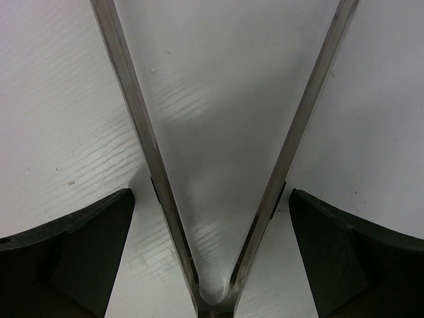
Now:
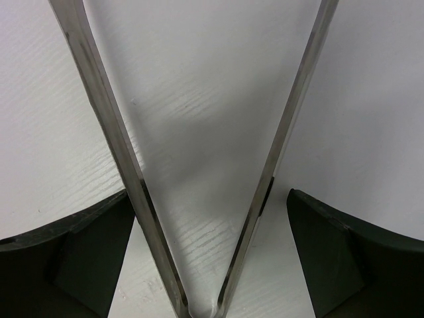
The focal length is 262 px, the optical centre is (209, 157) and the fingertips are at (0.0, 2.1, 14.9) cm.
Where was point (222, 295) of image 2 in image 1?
[234, 277]
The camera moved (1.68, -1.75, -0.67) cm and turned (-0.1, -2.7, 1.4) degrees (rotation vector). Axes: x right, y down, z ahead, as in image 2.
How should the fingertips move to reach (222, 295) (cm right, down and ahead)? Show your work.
In image 1: (234, 277)
Lens distortion: small
With the camera's turn undone = (234, 277) rotated by (0.1, 2.7, -1.4) degrees = (249, 276)
Shift in x = 249 - 222 = 27 px
Pixels from centre = 249 - 209 = 40 px
Depth = (focal length * move right - pixels from centre * move ahead) / shift = (262 * 1.68 - 40 * (-0.67)) / 27 = (440.16 - (-26.8)) / 27 = 466.96 / 27 = 17.3 cm
Right of the camera = (x - centre x) * depth / focal length = (222 - 209) * 17.3 / 262 = 0.9 cm
Down from the camera = (y - centre y) * depth / focal length = (295 - 157) * 17.3 / 262 = 9.1 cm
From the fingertips = (right, down, depth) - fingertips = (0.9, 9.1, 17.3) - (0.0, 2.1, 14.9) = (0.9, 7.0, 2.4) cm
Between the fingers? no
